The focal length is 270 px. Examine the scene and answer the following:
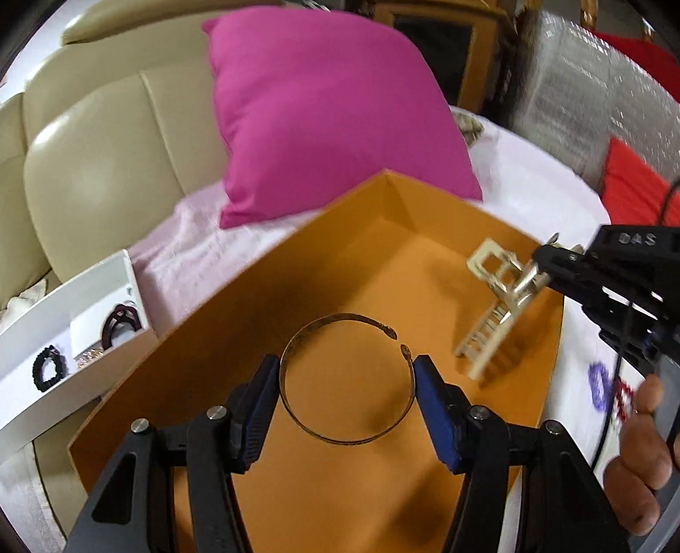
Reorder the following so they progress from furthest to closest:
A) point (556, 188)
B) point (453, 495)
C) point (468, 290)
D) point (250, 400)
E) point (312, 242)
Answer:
1. point (556, 188)
2. point (468, 290)
3. point (312, 242)
4. point (453, 495)
5. point (250, 400)

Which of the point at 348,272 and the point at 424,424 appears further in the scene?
the point at 348,272

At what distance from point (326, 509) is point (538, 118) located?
112.2 cm

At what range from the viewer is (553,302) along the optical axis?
0.183 m

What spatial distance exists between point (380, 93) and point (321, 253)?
21.8cm

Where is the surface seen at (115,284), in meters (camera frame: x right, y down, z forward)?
(-0.255, 0.005, 0.229)

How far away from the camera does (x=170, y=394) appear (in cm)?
15.2

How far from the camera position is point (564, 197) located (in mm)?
381

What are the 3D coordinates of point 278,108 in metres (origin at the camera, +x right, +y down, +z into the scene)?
(-0.064, -0.174, 0.237)

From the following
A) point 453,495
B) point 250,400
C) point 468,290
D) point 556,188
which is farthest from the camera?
point 556,188

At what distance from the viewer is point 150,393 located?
0.451 ft

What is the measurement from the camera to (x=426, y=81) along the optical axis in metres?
0.318

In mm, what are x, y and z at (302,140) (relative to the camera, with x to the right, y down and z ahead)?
(-39, -139, 250)

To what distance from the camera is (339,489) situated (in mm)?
125

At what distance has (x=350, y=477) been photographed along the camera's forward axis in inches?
5.14

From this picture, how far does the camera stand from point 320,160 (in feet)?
0.870

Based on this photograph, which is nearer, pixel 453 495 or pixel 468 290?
pixel 453 495

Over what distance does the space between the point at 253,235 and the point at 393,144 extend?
7.61 inches

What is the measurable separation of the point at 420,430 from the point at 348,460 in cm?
5.1

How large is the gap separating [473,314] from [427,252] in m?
0.083

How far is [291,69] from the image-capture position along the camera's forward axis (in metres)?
0.234

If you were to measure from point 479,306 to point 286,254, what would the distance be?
0.172 meters

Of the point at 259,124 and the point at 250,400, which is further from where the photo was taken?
the point at 259,124
